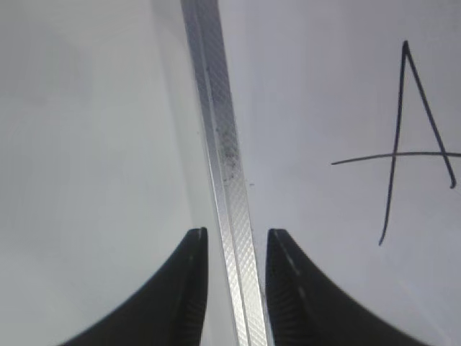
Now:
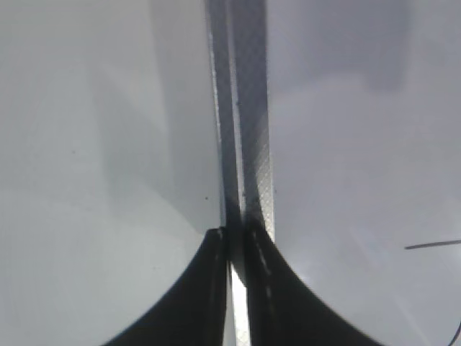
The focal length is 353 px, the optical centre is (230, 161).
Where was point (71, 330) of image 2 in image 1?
[108, 241]
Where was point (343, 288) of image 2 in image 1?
[303, 204]
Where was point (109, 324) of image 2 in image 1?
[134, 235]
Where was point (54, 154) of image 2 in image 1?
[96, 107]
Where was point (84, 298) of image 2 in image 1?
[117, 214]
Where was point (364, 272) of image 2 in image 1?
[318, 191]
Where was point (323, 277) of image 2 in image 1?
[288, 195]
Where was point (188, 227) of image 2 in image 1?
[188, 158]
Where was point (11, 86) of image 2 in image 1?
[70, 61]
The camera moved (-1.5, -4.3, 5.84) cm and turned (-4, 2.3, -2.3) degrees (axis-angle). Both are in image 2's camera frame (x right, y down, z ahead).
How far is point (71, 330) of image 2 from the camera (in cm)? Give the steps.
In image 1: (108, 241)
Lens distortion: small
Corrected for the turn = (108, 241) rotated by (4, -2.3, 2.3) degrees = (91, 211)
Parallax in y = 211 − 330 = -119 px
Pixels from centre = 211 − 161 = 50 px
Depth = (focal length × move down − pixels from centre × move ahead) ÷ parallax = (353 × (-4.3) − 50 × 5.84) ÷ (-119) = (-1517.9 − 292) ÷ (-119) = -1809.9 ÷ (-119) = 15.2 cm
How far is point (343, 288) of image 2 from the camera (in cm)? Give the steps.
In image 1: (303, 204)
Lens distortion: small
Corrected for the turn = (303, 204) rotated by (4, -2.3, 2.3) degrees = (287, 182)
Parallax in y = 182 − 288 = -106 px
Pixels from centre = 182 − 161 = 21 px
Depth = (focal length × move down − pixels from centre × move ahead) ÷ parallax = (353 × (-4.3) − 21 × 5.84) ÷ (-106) = (-1517.9 − 122.64) ÷ (-106) = -1640.54 ÷ (-106) = 15.5 cm
